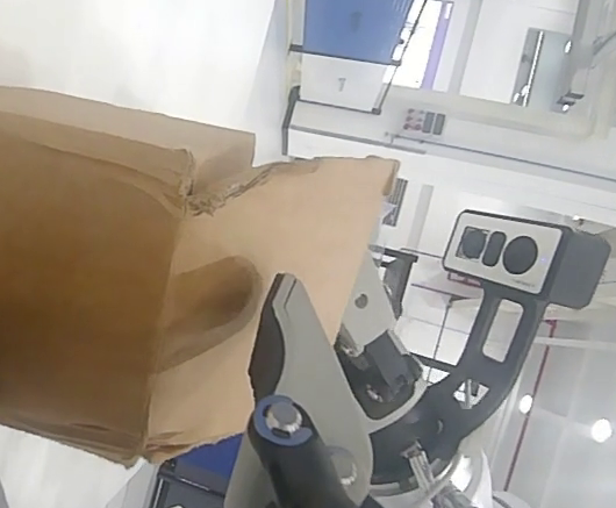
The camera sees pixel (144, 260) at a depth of 103 mm.
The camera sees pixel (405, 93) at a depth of 6171 mm.
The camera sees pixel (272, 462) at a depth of 86 mm.
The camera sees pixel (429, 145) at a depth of 6176 mm.
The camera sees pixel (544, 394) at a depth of 7552 mm.
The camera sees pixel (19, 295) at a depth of 106 mm.
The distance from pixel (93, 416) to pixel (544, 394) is 8111 mm.
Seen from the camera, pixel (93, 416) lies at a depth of 113 mm.
